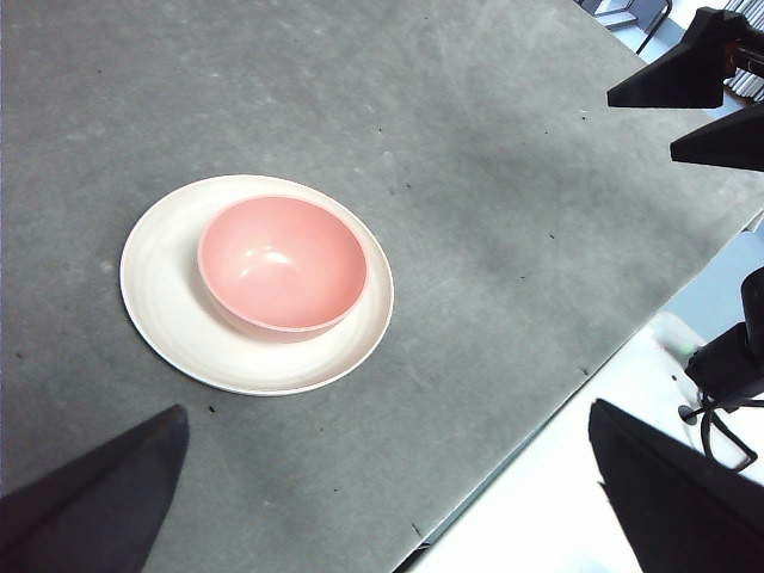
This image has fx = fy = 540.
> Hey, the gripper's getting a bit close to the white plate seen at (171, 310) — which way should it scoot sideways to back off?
right
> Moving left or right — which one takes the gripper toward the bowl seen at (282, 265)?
left
